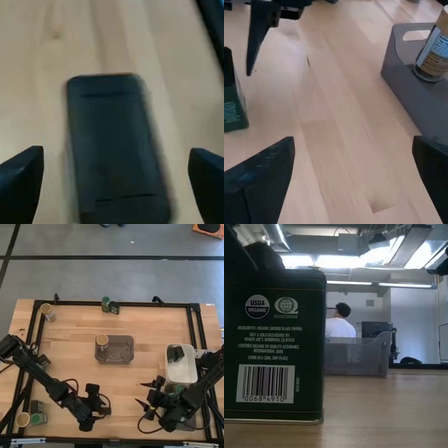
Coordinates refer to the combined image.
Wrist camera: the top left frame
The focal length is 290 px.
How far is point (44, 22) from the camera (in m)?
0.235
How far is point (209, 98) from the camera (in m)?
0.216
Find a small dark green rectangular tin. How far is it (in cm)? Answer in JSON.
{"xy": [114, 169], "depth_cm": 9.5}
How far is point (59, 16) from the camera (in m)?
0.240
